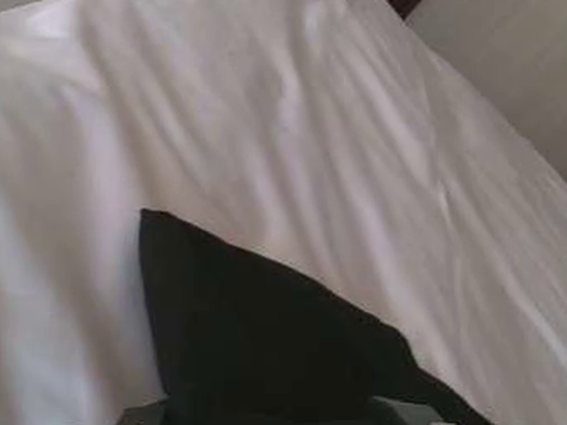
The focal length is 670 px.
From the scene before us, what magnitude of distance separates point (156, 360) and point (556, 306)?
58.7 cm

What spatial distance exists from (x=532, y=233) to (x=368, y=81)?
299 millimetres

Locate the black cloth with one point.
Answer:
(270,343)

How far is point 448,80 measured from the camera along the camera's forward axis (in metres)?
1.33

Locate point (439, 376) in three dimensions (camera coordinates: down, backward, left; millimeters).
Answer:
(112, -450, -105)

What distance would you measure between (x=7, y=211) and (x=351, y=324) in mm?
204

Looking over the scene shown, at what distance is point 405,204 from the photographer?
0.63m

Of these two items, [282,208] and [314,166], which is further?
[314,166]

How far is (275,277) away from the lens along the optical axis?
36.1 cm

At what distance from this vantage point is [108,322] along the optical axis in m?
0.27

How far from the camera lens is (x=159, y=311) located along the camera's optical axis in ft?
0.95

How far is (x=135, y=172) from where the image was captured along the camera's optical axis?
13.70 inches

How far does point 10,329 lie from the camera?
0.744ft

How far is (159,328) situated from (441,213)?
17.63 inches

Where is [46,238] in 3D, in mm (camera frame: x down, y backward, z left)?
(11, -271, 98)

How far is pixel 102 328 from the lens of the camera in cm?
26.3

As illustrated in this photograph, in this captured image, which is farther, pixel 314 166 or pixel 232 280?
pixel 314 166

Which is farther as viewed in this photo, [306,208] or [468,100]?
[468,100]
